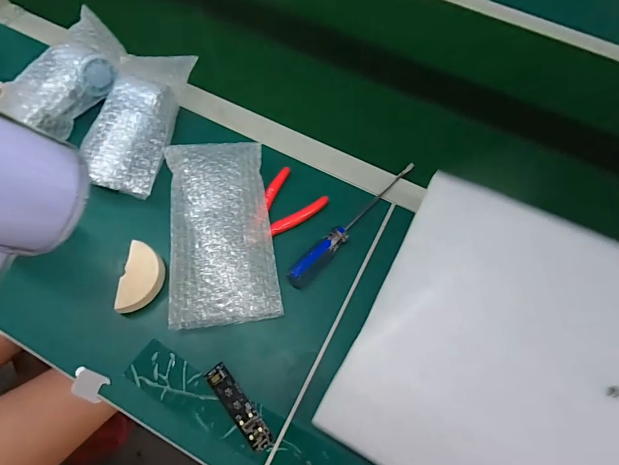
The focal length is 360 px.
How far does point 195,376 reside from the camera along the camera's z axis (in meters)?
0.371

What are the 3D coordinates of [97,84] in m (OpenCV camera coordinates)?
(-0.294, -0.205, 0.500)

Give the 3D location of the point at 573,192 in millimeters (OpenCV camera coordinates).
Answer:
(581, -89, 795)

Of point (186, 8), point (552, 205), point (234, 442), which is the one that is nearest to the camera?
point (234, 442)

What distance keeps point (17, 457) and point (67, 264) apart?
28.1cm

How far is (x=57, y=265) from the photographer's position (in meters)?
0.436

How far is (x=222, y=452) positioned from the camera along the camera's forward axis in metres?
0.348

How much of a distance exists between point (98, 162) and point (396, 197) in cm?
36.7

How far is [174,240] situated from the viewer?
402mm

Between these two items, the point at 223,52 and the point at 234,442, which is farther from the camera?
the point at 223,52

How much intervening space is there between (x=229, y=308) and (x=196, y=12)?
3.227ft

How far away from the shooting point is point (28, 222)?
148mm

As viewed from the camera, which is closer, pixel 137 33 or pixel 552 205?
pixel 552 205

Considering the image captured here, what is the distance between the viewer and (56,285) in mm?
431

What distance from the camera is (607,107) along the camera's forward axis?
31.33 inches

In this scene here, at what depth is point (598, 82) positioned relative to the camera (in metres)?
0.754

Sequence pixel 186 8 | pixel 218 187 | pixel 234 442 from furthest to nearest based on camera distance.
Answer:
pixel 186 8 > pixel 218 187 > pixel 234 442

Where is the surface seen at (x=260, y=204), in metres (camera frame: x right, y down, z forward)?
(-0.058, -0.034, 0.426)

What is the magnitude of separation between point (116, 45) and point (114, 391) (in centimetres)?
45.6

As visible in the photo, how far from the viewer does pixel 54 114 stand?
0.463m

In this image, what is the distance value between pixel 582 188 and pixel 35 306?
0.976 meters

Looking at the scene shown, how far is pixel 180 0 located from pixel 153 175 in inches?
32.23

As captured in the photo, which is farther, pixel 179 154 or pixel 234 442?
pixel 179 154
